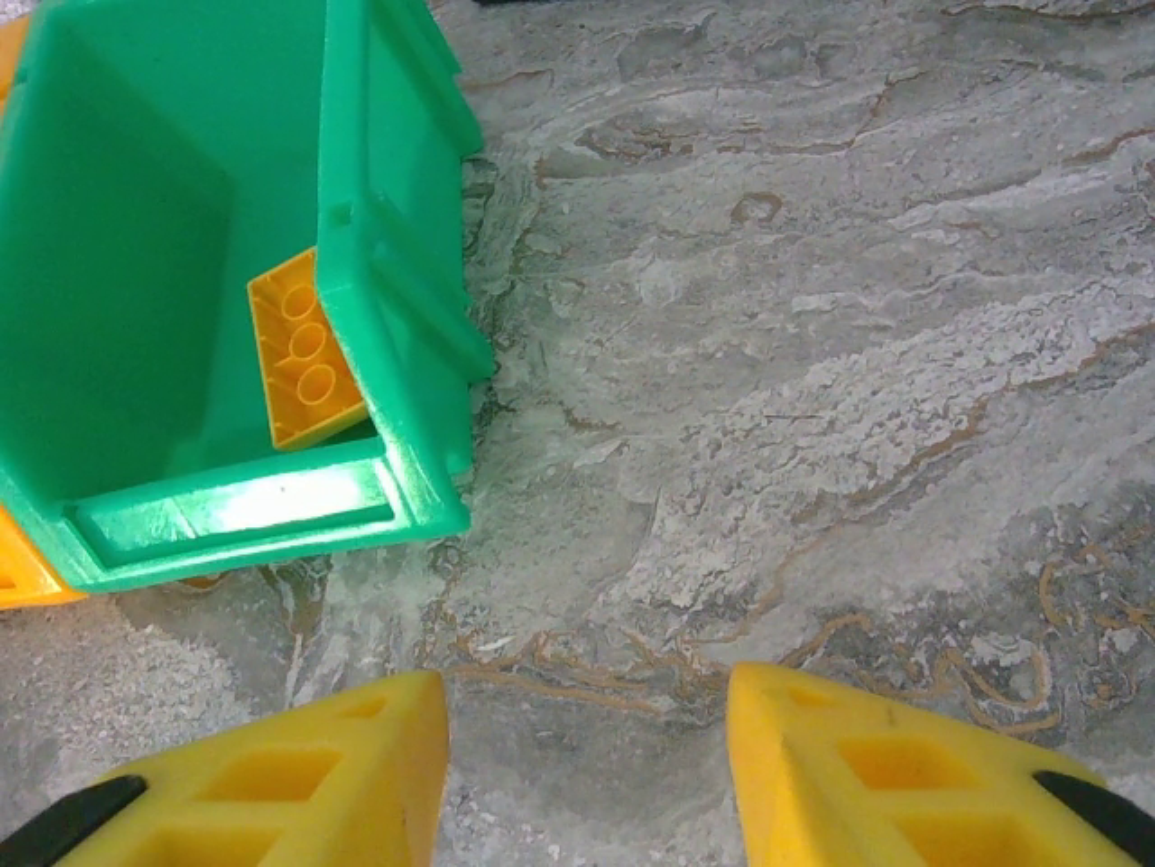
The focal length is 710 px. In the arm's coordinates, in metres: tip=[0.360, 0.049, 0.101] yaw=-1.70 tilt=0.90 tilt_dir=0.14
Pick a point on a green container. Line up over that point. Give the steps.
Green container: at (190, 143)
Where the gripper would land: (701, 717)
Error right in the picture ≈ -0.167 m
Error up in the picture ≈ 0.201 m
Picture right, in the arm's axes = (cos(yaw), sin(yaw)) = (cos(-1.70), sin(-1.70)) = (-0.129, -0.992)
Picture up, in the arm's axes = (-sin(yaw), cos(yaw)) = (0.992, -0.129)
Move = error right × picture right + error up × picture up = -0.167 × (-0.129, -0.992) + 0.201 × (0.992, -0.129) = (0.221, 0.140) m
New position = tip + move = (0.360, 0.049) + (0.221, 0.140) = (0.581, 0.189) m
Length of the move = √(0.221² + 0.140²) = 0.262 m
Lined up before moving (within 0.02 m)? 0.262 ≥ 0.02, so no
